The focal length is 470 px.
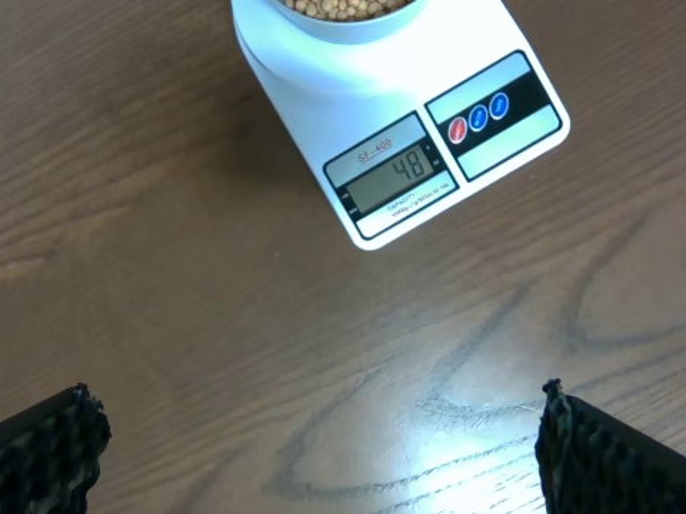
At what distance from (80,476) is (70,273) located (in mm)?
266

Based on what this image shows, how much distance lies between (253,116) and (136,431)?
0.228 metres

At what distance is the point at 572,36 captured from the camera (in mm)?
302

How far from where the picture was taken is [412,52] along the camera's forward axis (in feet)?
0.902

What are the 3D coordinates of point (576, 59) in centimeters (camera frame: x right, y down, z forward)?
(14.9, -12.7, 30.1)

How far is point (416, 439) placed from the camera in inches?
11.64

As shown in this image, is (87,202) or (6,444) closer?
(6,444)

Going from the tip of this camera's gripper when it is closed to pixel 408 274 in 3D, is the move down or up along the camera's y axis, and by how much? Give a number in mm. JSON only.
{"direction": "up", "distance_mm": 22}

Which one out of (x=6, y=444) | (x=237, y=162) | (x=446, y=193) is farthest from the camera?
(x=237, y=162)

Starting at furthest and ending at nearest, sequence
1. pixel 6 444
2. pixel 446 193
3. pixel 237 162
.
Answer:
pixel 237 162, pixel 446 193, pixel 6 444

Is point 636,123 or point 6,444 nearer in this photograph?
point 6,444

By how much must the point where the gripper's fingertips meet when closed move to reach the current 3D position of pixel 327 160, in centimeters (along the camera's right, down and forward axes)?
(-0.5, -9.3, 19.1)

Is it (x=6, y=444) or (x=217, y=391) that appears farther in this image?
(x=217, y=391)

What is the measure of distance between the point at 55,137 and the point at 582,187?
14.15 inches

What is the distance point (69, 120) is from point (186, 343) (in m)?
0.180

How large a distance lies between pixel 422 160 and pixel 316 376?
0.152 meters

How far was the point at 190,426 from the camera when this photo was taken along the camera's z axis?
30.5cm

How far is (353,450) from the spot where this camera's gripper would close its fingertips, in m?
0.222

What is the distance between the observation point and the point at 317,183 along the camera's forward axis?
0.308 meters

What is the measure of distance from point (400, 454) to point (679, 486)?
0.819 ft

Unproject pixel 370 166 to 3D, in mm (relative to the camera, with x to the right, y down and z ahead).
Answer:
(17, -56, 286)

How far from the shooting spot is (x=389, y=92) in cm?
28.3

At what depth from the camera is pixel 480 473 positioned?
0.292 metres

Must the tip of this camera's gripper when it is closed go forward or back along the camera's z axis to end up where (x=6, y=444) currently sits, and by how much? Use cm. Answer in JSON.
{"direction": "back", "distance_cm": 2.7}

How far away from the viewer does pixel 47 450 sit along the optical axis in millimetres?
79

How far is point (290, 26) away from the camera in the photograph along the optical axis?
10.24 inches

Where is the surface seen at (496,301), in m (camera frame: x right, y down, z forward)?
(0.097, 0.028, 0.297)
